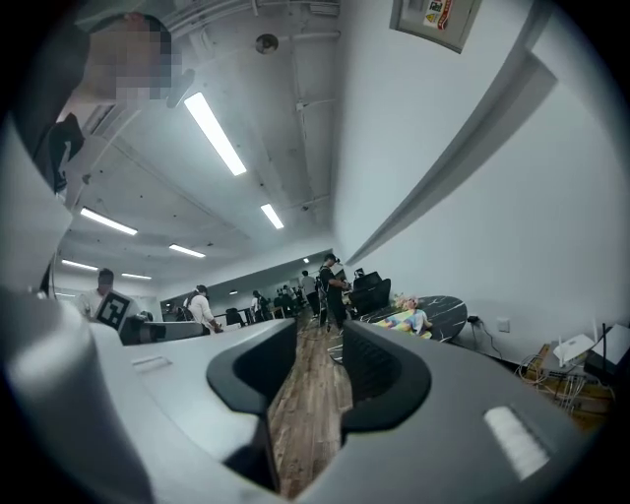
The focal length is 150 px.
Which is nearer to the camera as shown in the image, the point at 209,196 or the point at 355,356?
the point at 355,356

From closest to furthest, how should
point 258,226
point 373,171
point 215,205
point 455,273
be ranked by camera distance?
point 455,273 → point 373,171 → point 215,205 → point 258,226

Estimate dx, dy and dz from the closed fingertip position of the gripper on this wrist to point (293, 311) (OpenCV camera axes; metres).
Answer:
(-0.947, 2.414, 5.263)

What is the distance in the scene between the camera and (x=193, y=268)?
471.7 cm

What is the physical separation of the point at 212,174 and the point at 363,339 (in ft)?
10.785

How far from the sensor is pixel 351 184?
82.82 inches

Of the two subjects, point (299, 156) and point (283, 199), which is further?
point (283, 199)

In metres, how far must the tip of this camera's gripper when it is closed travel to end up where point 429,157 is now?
1.077

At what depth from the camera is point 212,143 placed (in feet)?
4.281

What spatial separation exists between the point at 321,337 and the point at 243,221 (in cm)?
369.6

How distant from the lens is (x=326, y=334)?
3.027 meters

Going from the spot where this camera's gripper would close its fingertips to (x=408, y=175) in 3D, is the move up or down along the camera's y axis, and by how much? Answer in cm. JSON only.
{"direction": "up", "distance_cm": 58.9}

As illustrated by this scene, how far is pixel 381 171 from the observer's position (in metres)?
1.273

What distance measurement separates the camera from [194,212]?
291.9cm

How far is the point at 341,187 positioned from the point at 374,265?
5.179 feet

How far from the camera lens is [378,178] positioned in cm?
137.0

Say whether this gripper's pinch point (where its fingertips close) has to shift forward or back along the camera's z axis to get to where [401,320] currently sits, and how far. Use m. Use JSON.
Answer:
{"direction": "forward", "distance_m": 0.560}

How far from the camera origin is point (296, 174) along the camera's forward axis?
2.950 metres

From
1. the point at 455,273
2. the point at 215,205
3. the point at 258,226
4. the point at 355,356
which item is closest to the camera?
the point at 355,356

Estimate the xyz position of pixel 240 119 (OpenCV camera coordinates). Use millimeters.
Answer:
(-1080, -1766, 1532)

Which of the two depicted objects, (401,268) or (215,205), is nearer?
(401,268)

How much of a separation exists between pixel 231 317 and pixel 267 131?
4.435 m

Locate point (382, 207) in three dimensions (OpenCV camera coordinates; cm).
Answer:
(68.0, -42.8, 148.6)

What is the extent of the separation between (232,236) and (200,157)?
3.114 m

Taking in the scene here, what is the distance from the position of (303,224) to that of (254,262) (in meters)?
2.181

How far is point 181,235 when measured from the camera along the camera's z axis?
3461mm

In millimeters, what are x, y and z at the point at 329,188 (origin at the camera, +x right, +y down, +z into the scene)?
(256, -1433, 3470)
